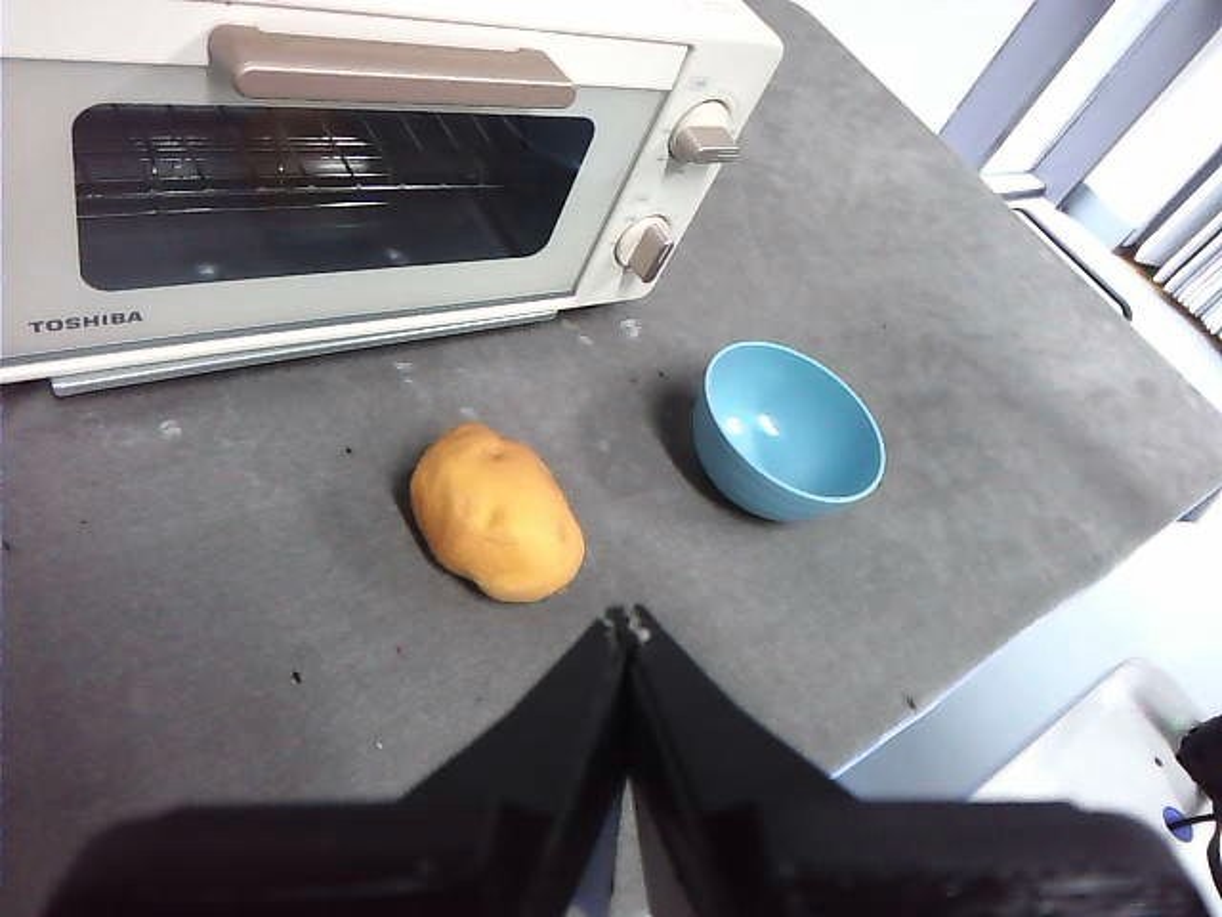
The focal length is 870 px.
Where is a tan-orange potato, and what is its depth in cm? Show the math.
Position in the image: (499, 511)
Opposite edges: (440, 436), (547, 596)
Apparent size = √((547 − 440)² + (596 − 436)²) = 192 px
True size ≈ 9.3 cm
Distance from the camera = focal length × true size ÷ apparent size = 870 × 9.3 ÷ 192 = 42.1 cm
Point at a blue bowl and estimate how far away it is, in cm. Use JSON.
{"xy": [787, 430], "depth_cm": 56.2}
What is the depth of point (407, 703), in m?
0.373
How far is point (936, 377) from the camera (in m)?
0.707
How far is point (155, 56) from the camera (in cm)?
28.7
